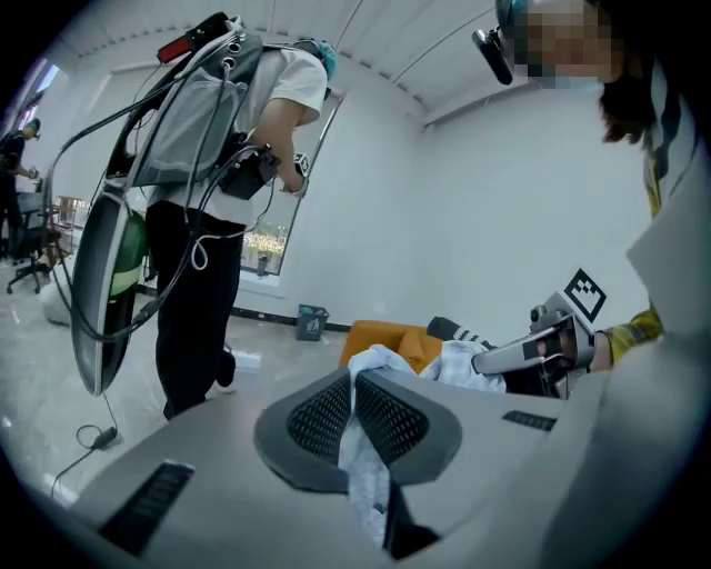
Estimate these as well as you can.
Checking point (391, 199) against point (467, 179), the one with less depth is point (467, 179).
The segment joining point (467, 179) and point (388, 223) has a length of 0.84 m.
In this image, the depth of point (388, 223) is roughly 1.65 m.
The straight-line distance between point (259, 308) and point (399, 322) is 1.31 m.
